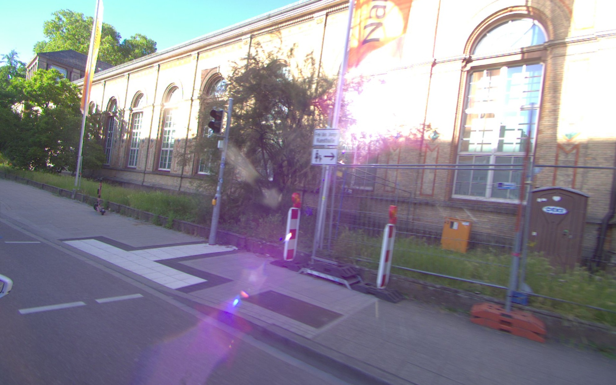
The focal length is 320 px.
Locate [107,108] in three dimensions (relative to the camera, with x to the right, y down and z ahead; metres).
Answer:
(-18.09, -7.99, 28.32)

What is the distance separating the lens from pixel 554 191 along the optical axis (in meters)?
7.49

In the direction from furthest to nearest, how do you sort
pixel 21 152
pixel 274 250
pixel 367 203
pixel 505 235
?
1. pixel 21 152
2. pixel 367 203
3. pixel 505 235
4. pixel 274 250

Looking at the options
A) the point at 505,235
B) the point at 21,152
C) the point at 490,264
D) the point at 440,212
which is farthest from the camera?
the point at 21,152

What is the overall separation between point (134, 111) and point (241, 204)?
21.5 metres

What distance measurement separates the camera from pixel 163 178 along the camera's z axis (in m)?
21.3

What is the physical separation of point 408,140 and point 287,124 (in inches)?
190

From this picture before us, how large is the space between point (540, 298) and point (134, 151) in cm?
2795

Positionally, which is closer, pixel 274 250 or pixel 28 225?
pixel 274 250

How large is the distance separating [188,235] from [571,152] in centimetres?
1071

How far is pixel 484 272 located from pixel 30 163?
28.1m

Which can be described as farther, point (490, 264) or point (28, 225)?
point (28, 225)

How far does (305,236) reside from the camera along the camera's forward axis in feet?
27.8

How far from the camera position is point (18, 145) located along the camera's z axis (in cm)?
2264

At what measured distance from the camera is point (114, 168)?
1023 inches

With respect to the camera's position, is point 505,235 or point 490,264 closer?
point 490,264

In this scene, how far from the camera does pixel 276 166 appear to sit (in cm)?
985

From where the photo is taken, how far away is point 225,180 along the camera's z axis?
8159mm

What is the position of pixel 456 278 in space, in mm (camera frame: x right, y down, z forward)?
(2389, 1202, 5147)

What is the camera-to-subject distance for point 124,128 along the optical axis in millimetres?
25737

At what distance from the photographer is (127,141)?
25.4 m

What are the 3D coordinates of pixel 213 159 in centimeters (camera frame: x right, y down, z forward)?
(-286, -119, 943)

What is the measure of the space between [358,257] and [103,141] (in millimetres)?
30027
